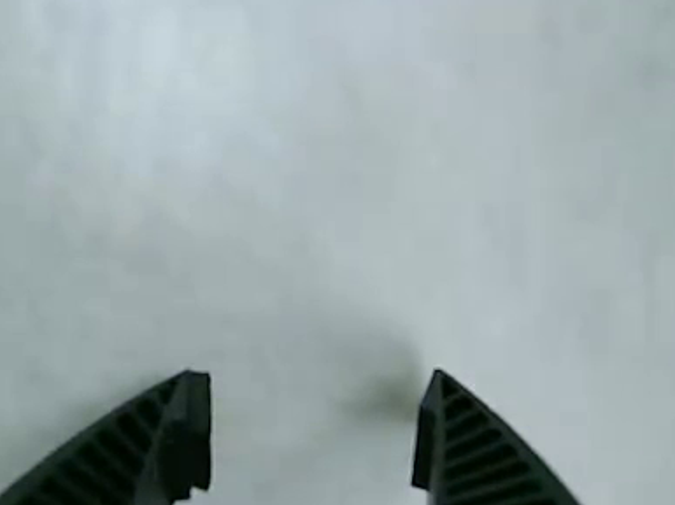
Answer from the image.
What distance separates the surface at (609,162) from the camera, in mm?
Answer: 129 mm
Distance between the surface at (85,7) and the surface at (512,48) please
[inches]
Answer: 2.7 in
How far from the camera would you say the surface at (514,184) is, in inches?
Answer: 5.1 in
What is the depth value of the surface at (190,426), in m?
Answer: 0.115 m
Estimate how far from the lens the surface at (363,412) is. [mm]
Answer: 130 mm
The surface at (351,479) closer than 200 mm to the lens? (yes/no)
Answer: yes
